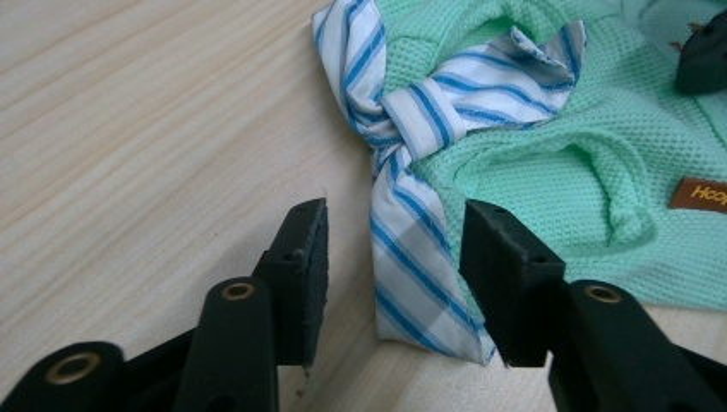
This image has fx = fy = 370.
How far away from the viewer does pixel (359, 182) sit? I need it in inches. 5.5 in
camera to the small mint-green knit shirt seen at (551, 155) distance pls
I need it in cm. 14.8 cm
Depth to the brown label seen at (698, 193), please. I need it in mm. 144 mm
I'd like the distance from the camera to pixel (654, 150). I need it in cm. 14.3 cm
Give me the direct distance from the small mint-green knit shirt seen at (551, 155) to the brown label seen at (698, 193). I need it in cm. 5.8 cm
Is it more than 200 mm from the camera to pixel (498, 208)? Nope
